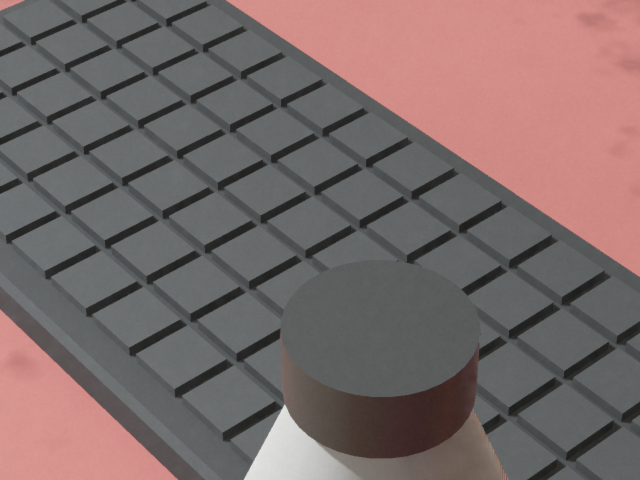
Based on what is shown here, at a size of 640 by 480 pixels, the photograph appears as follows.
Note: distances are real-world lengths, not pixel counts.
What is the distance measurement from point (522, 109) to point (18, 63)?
155 mm

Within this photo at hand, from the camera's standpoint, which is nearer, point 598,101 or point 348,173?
point 348,173

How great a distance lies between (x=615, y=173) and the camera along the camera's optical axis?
0.510m

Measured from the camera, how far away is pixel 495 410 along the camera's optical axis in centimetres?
41.4

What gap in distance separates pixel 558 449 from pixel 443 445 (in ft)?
0.485

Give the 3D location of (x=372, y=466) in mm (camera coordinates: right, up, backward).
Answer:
(8, -34, -261)

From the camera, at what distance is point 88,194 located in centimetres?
47.8

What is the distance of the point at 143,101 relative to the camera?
0.511 meters

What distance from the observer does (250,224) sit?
1.540ft

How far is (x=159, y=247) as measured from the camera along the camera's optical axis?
1.511 feet

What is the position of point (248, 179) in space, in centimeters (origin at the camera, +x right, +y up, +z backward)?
(-2.0, 1.7, -48.2)

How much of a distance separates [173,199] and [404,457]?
0.226 meters

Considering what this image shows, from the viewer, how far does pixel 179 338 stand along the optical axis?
434 mm

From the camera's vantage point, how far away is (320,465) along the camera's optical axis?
10.40 inches

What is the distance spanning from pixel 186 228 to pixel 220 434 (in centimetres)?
7.5

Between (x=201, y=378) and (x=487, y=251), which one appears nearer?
(x=201, y=378)

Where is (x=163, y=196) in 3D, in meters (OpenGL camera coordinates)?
(-0.043, 0.012, -0.477)

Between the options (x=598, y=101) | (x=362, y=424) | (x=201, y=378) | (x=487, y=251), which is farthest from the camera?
(x=598, y=101)

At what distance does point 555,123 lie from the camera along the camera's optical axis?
52.9 cm

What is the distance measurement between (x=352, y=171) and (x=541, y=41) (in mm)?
108

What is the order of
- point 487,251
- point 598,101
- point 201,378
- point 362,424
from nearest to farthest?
1. point 362,424
2. point 201,378
3. point 487,251
4. point 598,101

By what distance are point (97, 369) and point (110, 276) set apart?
0.031 meters
